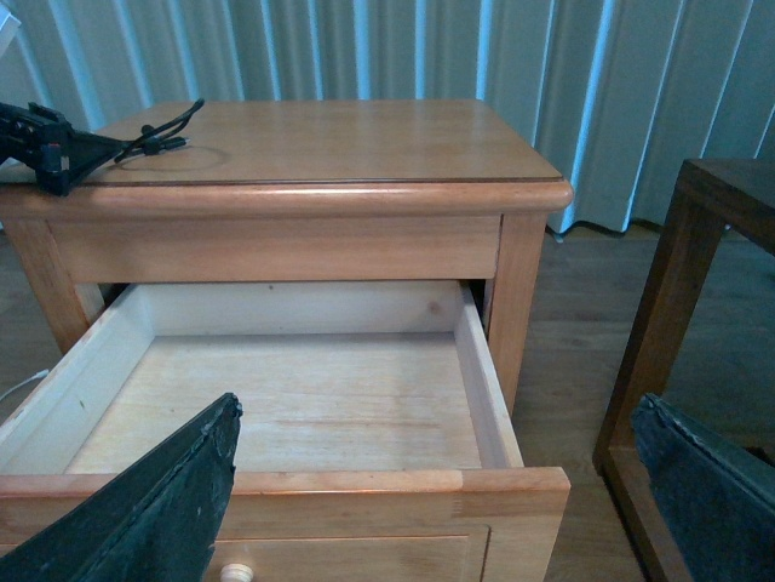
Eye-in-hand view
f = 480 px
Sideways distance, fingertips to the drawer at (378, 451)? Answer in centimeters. left 1.7 centimetres
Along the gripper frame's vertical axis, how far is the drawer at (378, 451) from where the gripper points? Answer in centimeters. down 24.3 centimetres
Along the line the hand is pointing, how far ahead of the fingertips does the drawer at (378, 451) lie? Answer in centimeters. 20.7 centimetres
